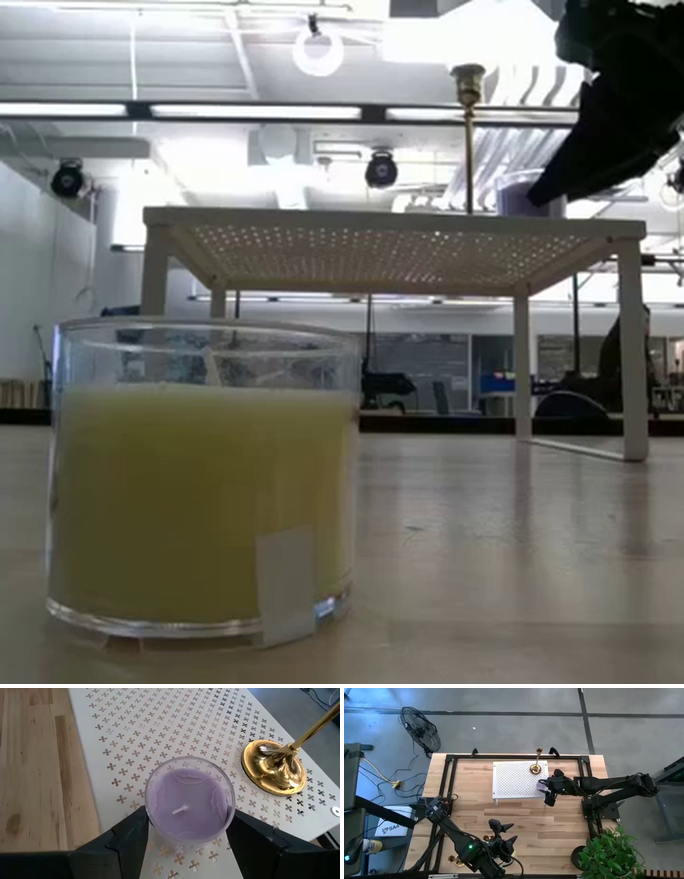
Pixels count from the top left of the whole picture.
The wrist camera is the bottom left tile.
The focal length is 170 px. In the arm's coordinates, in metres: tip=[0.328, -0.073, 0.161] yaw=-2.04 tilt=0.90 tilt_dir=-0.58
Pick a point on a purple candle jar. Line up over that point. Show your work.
Purple candle jar: pixel (189, 805)
Where the gripper would land: (190, 813)
Offset right in the image ~ -0.002 m
Offset up in the image ~ 0.000 m
Image right, in the arm's axes = (cos(yaw), sin(yaw)) = (cos(-2.04), sin(-2.04)) = (-0.452, -0.892)
Image up, in the arm's axes = (-sin(yaw), cos(yaw)) = (0.892, -0.452)
Move = offset right * image right + offset up * image up = -0.002 * (-0.452, -0.892) + 0.000 * (0.892, -0.452) = (0.001, 0.002) m
New position = tip + move = (0.328, -0.073) + (0.001, 0.002) = (0.329, -0.071) m
Length of the move = sqrt(0.001**2 + 0.002**2) = 0.002 m
Lined up already (within 0.02 m)? 0.002 < 0.02, so yes
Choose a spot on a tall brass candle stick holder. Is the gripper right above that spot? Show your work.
Tall brass candle stick holder: pixel (277, 765)
Where the gripper would land: (190, 813)
Offset right in the image ~ 0.091 m
Offset up in the image ~ 0.059 m
Image right, in the arm's axes = (cos(yaw), sin(yaw)) = (cos(-2.04), sin(-2.04)) = (-0.452, -0.892)
Image up, in the arm's axes = (-sin(yaw), cos(yaw)) = (0.892, -0.452)
Move = offset right * image right + offset up * image up = 0.091 * (-0.452, -0.892) + 0.059 * (0.892, -0.452) = (0.011, -0.108) m
New position = tip + move = (0.328, -0.073) + (0.011, -0.108) = (0.339, -0.181) m
Length of the move = sqrt(0.011**2 + (-0.108)**2) = 0.109 m
Lined up (within 0.02 m)? 0.109 >= 0.02, so no
